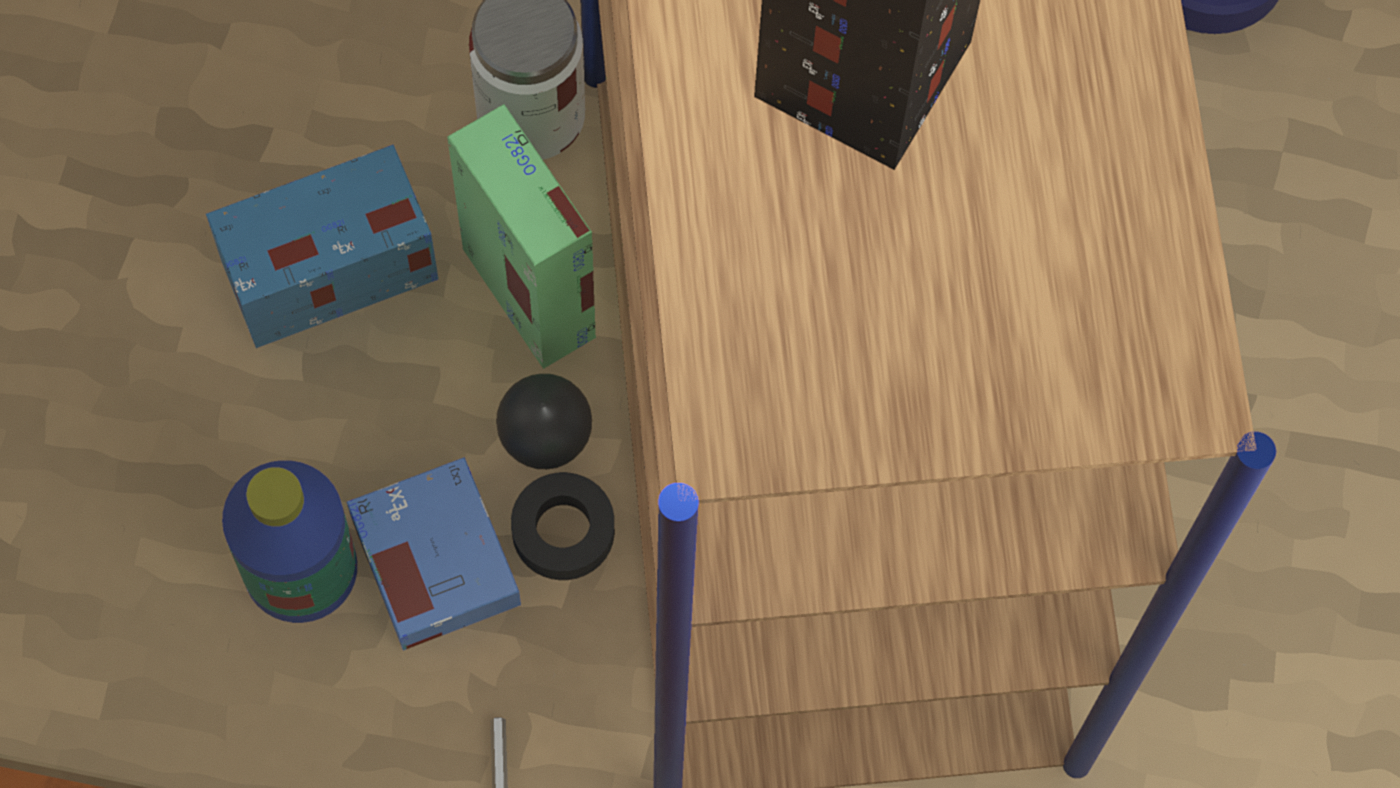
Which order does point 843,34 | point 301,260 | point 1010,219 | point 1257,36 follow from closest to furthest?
point 843,34, point 1010,219, point 301,260, point 1257,36

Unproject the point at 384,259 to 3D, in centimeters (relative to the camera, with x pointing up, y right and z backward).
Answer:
(7.9, -18.6, -184.8)

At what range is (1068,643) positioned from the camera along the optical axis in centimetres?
164.1

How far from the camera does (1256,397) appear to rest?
74.56 inches

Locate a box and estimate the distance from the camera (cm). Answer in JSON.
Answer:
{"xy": [524, 236], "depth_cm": 174.1}

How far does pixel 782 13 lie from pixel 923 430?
0.591ft

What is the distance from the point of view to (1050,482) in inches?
58.08

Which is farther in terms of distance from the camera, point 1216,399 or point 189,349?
point 189,349

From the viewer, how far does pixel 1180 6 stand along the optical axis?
1.354 m

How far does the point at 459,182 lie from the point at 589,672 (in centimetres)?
29.4

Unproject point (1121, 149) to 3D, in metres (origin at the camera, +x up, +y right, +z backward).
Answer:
(0.104, 0.179, -1.330)

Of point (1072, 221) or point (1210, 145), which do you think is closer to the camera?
point (1072, 221)

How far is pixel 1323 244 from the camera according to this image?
192.9 cm

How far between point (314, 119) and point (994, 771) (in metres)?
0.579

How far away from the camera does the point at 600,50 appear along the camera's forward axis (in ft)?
6.260

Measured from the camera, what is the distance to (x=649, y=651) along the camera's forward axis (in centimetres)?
183.3

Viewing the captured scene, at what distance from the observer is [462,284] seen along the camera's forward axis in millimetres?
1909

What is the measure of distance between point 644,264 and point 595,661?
0.390 meters
